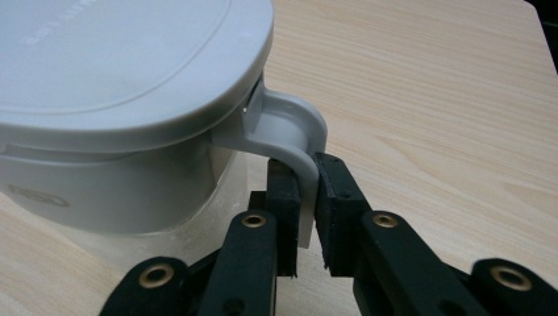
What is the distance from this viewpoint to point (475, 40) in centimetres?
30.5

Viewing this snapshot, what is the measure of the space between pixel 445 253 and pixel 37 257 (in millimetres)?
216

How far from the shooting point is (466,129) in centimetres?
22.0

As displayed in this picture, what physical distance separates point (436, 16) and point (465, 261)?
298 millimetres

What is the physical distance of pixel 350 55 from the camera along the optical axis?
271 millimetres

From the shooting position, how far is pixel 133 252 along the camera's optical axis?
0.468 ft

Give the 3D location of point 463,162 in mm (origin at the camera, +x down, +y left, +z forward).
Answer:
(3, -130, 199)

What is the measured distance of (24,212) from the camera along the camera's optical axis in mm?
158

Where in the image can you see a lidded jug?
[125,111]

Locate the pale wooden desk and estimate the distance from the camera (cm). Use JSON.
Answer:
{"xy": [448, 99], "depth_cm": 24.0}

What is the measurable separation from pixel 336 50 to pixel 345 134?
111 mm

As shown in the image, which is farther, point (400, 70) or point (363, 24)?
point (363, 24)

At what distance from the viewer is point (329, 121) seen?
0.215 metres

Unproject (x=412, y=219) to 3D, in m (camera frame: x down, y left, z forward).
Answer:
(0.037, -0.080, 0.170)

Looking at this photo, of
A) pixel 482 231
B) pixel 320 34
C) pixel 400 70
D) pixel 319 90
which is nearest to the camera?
pixel 482 231

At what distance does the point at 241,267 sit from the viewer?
0.183 feet

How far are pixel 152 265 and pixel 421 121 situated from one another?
0.715 ft

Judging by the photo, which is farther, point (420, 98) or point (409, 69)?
point (409, 69)

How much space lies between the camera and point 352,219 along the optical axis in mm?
75
